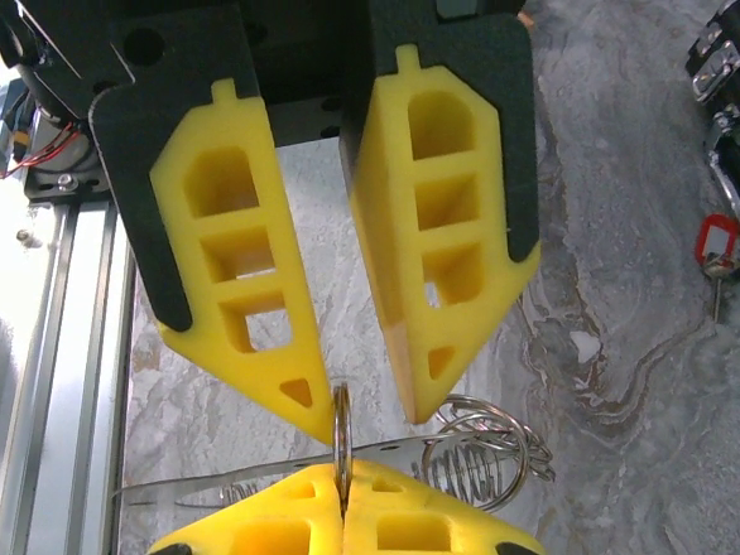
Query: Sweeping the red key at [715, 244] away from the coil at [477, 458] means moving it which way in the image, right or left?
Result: right
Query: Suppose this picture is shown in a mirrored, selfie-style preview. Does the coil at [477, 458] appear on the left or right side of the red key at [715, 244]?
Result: right
